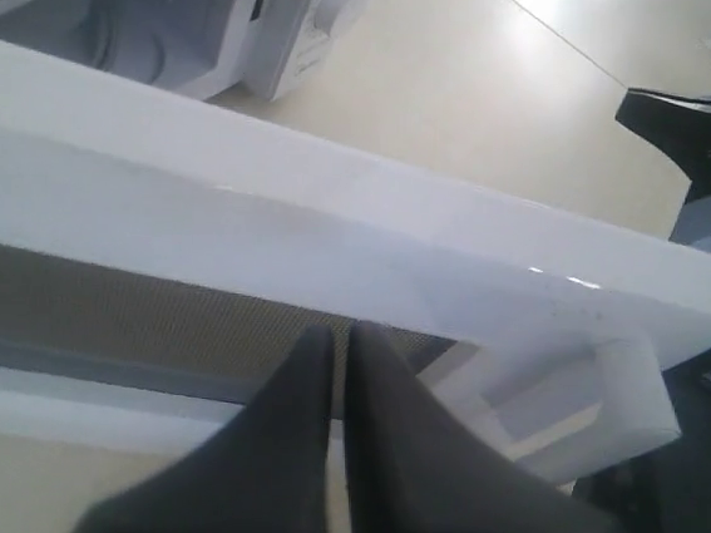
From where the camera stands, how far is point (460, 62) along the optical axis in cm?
70.3

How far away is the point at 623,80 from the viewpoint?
80.3cm

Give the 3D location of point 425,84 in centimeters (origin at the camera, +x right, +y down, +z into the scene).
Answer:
(7.6, -19.7, 65.9)

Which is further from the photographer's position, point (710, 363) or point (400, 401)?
point (710, 363)

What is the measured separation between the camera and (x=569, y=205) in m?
0.63

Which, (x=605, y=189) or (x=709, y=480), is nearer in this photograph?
(x=709, y=480)

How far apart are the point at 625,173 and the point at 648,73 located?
0.23 metres

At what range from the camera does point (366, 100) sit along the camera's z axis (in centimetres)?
61.2

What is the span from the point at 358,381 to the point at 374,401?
0.48 inches

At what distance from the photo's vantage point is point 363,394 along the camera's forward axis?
9.4 centimetres

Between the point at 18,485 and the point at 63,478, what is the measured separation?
2.1 cm

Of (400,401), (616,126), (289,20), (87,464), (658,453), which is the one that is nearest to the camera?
(400,401)

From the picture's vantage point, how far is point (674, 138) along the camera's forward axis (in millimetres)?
424

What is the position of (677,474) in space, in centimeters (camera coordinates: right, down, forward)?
(25.1, 16.1, 50.0)

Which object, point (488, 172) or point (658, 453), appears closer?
point (658, 453)

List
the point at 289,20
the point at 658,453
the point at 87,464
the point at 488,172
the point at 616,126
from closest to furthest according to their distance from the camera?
the point at 87,464 < the point at 289,20 < the point at 658,453 < the point at 488,172 < the point at 616,126

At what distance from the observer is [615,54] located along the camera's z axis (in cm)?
83.3

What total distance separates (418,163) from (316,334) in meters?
0.49

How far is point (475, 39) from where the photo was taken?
738 mm

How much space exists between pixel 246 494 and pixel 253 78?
0.45 m

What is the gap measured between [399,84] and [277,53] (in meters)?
0.23

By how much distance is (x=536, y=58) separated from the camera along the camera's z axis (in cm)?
76.1

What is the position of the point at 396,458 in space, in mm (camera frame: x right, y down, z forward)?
(5, 22, 72)
